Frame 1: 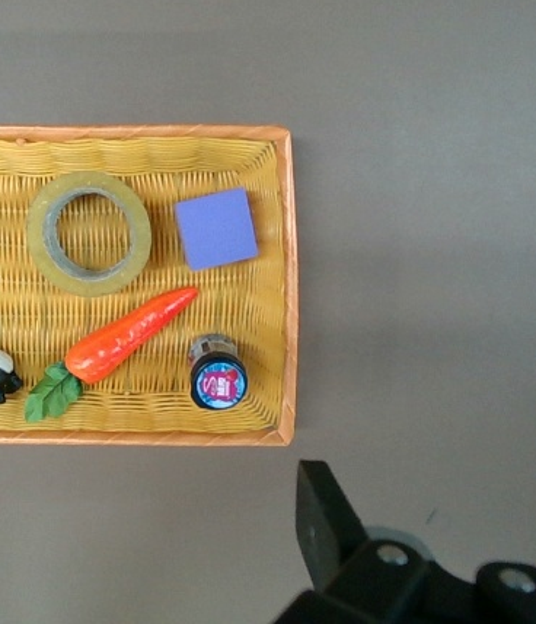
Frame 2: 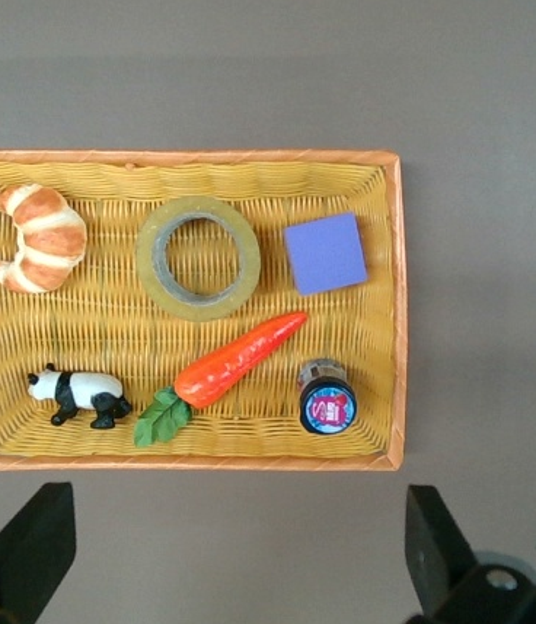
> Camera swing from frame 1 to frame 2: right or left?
Left.
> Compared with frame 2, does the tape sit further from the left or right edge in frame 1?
Right.
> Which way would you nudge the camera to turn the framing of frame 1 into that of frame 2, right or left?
Left.
